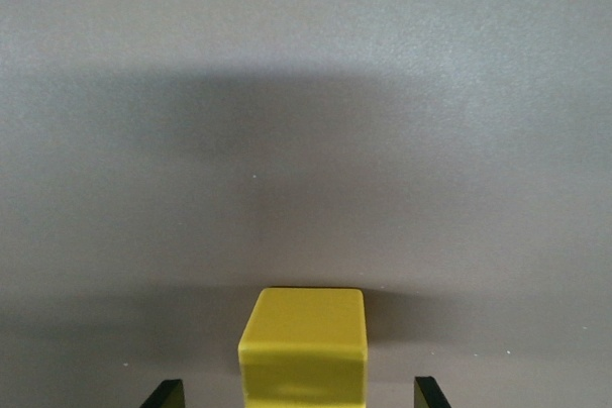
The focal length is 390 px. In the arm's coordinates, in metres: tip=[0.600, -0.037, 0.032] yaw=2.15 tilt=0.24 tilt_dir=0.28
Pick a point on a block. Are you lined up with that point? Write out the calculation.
Block: at (303, 364)
Going straight down, the gripper lands at: (299, 386)
Offset right in the picture ≈ 0.003 m
Offset up in the picture ≈ 0.015 m
Picture right, in the arm's axes = (cos(yaw), sin(yaw)) = (cos(2.15), sin(2.15)) = (-0.547, 0.837)
Picture up, in the arm's axes = (-sin(yaw), cos(yaw)) = (-0.837, -0.547)
Move = offset right · picture right + offset up · picture up = 0.003 · (-0.547, 0.837) + 0.015 · (-0.837, -0.547) = (-0.014, -0.006) m
Target = tip + move = (0.600, -0.037) + (-0.014, -0.006) = (0.586, -0.043) m
Distance to move = √((-0.014)² + (-0.006)²) = 0.015 m
Lined up (within 0.02 m)? 0.015 < 0.02, so yes
